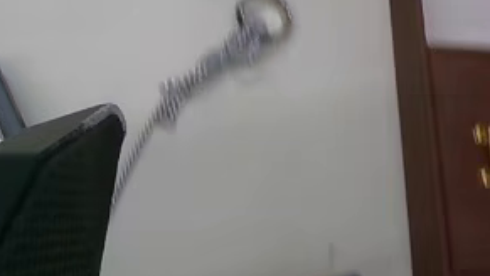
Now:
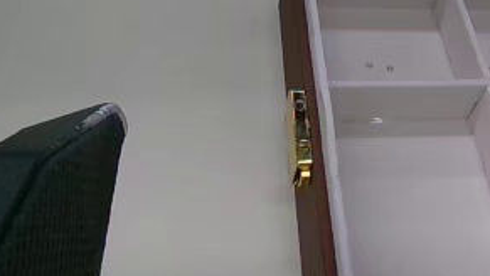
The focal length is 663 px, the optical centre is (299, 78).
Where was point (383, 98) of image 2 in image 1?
out of view
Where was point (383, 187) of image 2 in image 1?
out of view
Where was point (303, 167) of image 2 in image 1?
out of view
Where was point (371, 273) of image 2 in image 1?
out of view
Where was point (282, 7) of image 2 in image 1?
out of view
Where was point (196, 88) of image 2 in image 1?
out of view
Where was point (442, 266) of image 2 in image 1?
out of view
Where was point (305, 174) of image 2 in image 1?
out of view
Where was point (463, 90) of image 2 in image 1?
out of view
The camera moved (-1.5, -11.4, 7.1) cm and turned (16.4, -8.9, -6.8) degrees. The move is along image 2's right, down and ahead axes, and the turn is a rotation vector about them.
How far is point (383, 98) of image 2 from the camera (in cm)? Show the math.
In image 1: out of view, so can't triangulate
Estimated depth ≈ 27.9 cm
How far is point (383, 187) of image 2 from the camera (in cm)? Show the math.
In image 1: out of view, so can't triangulate
Estimated depth ≈ 27.2 cm
